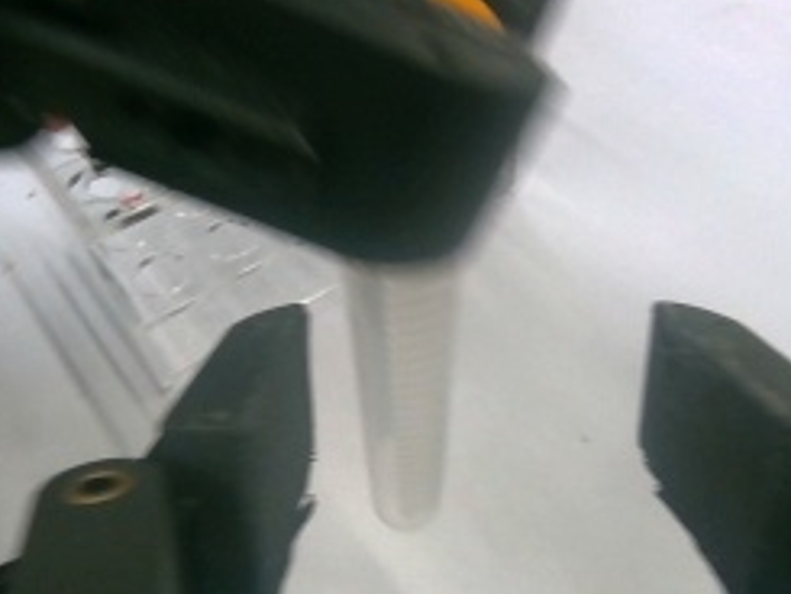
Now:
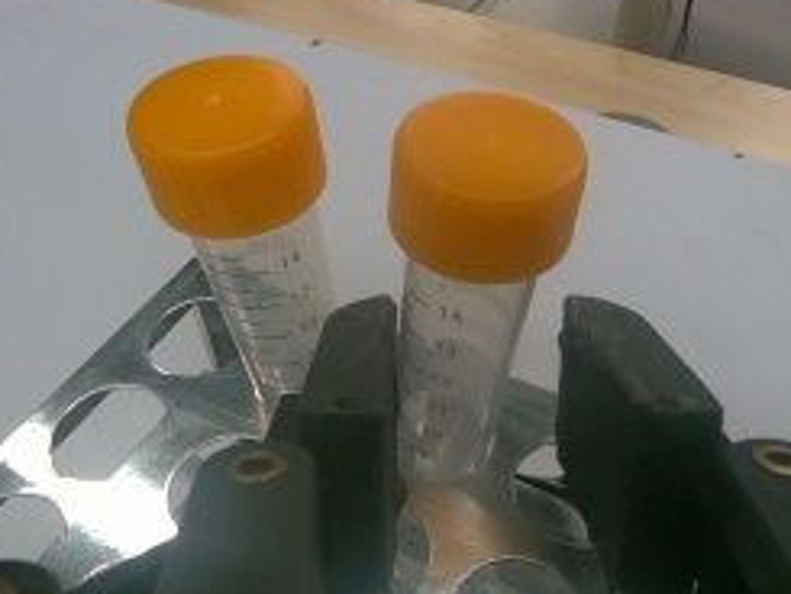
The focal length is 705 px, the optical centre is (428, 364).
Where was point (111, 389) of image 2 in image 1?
out of view
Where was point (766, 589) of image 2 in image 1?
on the gripper
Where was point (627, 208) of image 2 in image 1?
out of view
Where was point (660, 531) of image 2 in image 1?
on the gripper
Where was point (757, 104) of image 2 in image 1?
out of view
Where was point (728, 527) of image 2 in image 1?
on the gripper
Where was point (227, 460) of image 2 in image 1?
on the gripper
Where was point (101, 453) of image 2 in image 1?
out of view
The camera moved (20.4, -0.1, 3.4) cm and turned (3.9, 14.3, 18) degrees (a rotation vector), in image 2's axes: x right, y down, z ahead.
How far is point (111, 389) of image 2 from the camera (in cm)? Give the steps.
Match in image 1: out of view, so can't triangulate
Depth: about 12.1 cm
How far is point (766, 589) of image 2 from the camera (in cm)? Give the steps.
Match in image 1: it moves with the camera, so can't triangulate
Depth: about 6.1 cm
